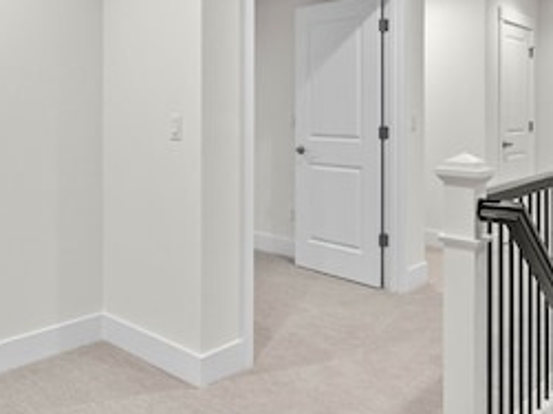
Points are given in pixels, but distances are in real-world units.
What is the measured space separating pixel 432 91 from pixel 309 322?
9.67 ft

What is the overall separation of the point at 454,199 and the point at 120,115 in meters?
1.86

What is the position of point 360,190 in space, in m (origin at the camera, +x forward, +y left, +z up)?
(4.39, -0.57, 0.15)

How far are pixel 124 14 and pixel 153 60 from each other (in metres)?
0.35

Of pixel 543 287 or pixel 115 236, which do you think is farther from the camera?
pixel 115 236

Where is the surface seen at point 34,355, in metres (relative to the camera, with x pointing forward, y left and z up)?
(2.98, 1.23, -0.73)

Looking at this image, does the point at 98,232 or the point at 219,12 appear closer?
the point at 219,12

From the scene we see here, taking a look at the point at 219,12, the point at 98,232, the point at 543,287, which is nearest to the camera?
the point at 543,287

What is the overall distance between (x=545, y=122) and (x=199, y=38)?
200 inches

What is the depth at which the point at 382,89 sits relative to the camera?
13.6ft

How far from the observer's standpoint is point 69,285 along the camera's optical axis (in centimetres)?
312

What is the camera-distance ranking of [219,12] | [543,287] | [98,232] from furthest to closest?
[98,232] > [219,12] > [543,287]

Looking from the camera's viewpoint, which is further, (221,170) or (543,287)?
(221,170)

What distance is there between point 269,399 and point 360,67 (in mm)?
2426

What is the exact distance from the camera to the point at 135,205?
3065 mm

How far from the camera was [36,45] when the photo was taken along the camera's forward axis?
278cm

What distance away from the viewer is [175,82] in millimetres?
2782

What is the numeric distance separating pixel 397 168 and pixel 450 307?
233 cm

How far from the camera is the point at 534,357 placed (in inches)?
104

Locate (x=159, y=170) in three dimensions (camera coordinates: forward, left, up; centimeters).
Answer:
(292, 60, 19)

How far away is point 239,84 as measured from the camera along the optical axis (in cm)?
288

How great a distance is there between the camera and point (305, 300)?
4122 millimetres

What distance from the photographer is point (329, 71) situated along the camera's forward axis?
443 cm
